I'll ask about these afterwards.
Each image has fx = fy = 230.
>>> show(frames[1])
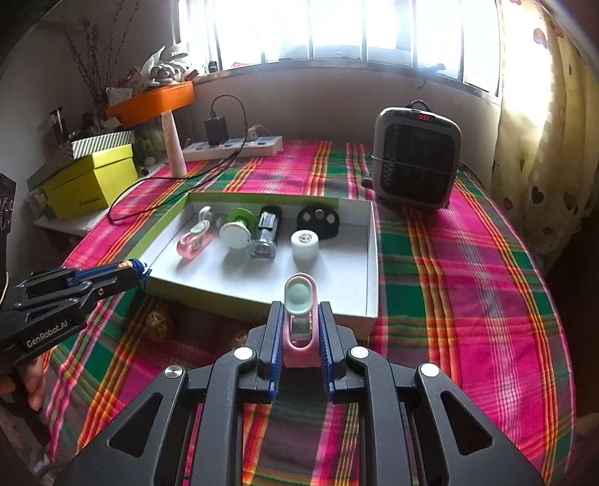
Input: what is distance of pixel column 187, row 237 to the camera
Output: Roughly 23.7 centimetres
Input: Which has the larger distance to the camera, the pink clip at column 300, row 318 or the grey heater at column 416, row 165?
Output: The grey heater
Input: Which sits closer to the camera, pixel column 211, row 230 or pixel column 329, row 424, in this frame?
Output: Pixel column 329, row 424
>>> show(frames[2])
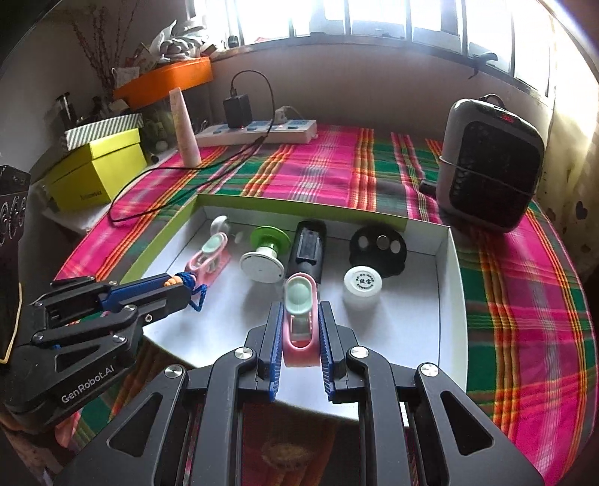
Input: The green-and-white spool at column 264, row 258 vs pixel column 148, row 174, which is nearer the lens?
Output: The green-and-white spool at column 264, row 258
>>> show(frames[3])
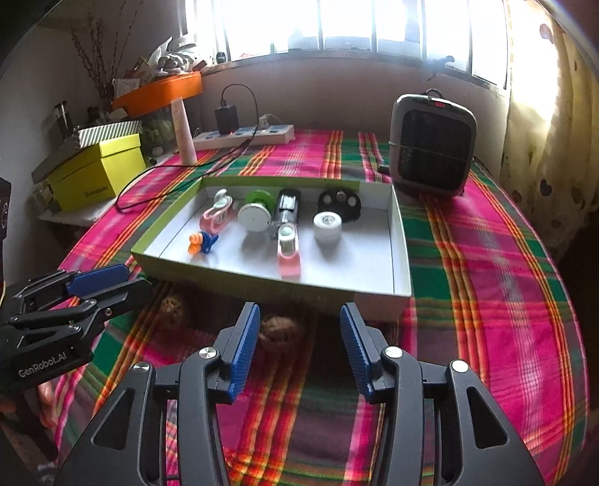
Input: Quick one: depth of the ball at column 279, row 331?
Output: Roughly 13.4 centimetres
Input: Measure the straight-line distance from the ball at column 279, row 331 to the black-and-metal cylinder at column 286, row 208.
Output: Roughly 13.1 centimetres
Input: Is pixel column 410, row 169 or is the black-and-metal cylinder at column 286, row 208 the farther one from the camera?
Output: Pixel column 410, row 169
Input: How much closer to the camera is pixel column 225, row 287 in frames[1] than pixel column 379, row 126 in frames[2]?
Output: 25.4 centimetres
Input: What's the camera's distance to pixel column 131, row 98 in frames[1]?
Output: Roughly 39.1 centimetres
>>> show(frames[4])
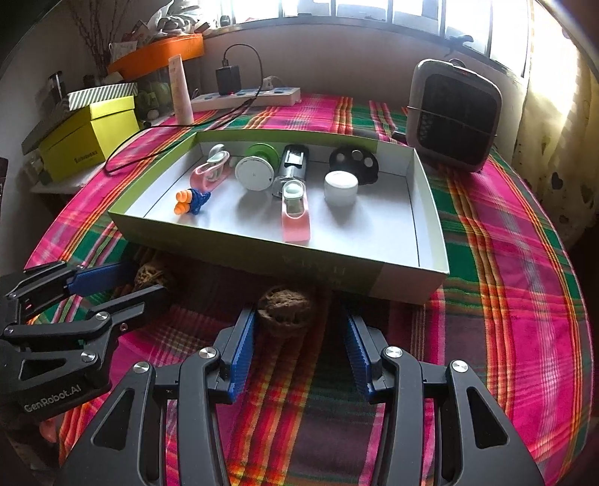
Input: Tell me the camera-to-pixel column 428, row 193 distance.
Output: Roughly 14.5 centimetres
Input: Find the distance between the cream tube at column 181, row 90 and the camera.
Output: Roughly 29.4 centimetres
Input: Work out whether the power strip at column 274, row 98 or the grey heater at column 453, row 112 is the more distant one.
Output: The power strip
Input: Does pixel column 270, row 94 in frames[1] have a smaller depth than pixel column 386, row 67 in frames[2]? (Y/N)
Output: N
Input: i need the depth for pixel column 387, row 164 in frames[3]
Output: Roughly 35.3 centimetres
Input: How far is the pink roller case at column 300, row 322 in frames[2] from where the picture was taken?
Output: Roughly 10.6 centimetres
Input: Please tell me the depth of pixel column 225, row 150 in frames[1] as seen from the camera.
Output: Roughly 46.3 centimetres
